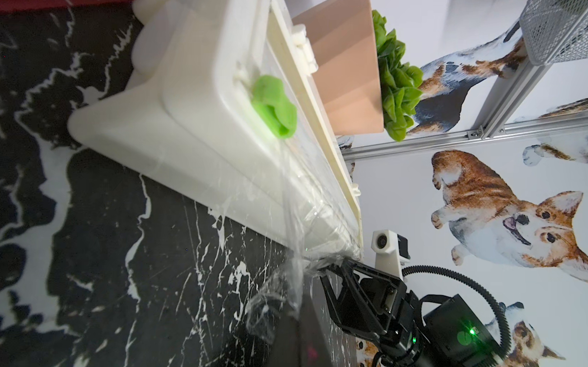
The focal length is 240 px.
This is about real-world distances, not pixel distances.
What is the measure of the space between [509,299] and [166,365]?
0.774 m

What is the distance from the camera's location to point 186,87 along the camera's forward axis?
6.8 cm

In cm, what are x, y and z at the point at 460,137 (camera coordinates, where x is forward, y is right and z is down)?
(69.9, 49.6, -13.0)

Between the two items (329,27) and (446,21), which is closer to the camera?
(329,27)

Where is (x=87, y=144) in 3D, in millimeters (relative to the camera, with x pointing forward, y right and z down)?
(95, -80, -14)

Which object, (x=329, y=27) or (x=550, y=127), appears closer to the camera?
(x=329, y=27)

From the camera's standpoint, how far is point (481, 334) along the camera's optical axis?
0.282 metres

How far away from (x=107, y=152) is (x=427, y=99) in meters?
0.637

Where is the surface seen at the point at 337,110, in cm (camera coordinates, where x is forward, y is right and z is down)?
(22.2, 4.1, -6.4)

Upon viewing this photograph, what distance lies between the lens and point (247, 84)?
79 millimetres

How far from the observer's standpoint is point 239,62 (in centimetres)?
7.6

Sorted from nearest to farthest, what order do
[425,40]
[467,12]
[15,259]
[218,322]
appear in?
[15,259] < [218,322] < [467,12] < [425,40]

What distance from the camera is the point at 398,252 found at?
32.6 cm

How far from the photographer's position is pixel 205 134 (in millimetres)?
81

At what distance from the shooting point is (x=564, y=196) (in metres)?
0.599

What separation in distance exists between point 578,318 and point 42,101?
917mm

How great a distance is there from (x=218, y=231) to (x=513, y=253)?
765 millimetres

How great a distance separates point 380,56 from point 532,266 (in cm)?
70.8

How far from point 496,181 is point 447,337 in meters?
0.557

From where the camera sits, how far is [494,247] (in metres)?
0.626

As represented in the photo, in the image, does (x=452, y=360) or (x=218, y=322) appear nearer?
(x=218, y=322)

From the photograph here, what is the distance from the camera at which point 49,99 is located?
0.299 feet

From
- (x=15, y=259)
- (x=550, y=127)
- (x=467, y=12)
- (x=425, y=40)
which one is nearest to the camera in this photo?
(x=15, y=259)
